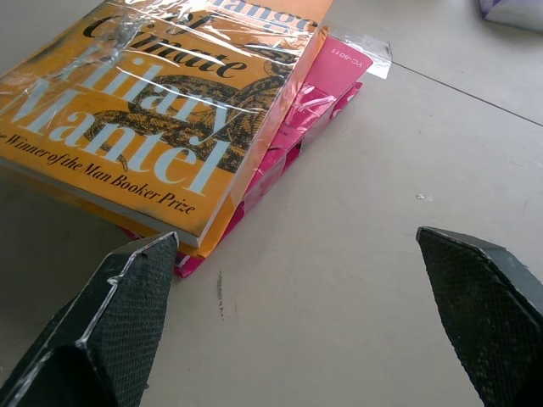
For this image, determine the depth of the surface at [131, 30]. Reply in plain English. Measured from the camera, the surface at [131, 30] is 21.2cm away.
What's the z-distance of the surface at [319, 119] from the camera? Reply in plain English. The distance from the camera to the surface at [319, 119] is 22.7cm.
Work out how far the surface at [63, 57] is from the surface at [232, 173]. Reply in plain English. The distance separating the surface at [63, 57] and the surface at [232, 173] is roughly 13.1cm.
What's the distance to the surface at [63, 57] from the camera position? Reply in plain English. The camera is separated from the surface at [63, 57] by 19.5cm.
Which of the surface at [281, 89] and the surface at [232, 173] is at the greater distance from the camera? Reply in plain English. Of the surface at [281, 89] and the surface at [232, 173], the camera is farther from the surface at [281, 89].
checking depth order, the surface at [499, 361] or the surface at [69, 84] nearer the camera? Reply in plain English. Of the two, the surface at [499, 361] and the surface at [69, 84], the one nearest the camera is the surface at [499, 361].
I'm wondering how far the surface at [281, 89] is from the surface at [69, 84]. Reply in plain English. The direct distance between the surface at [69, 84] and the surface at [281, 89] works out to 11.8cm.
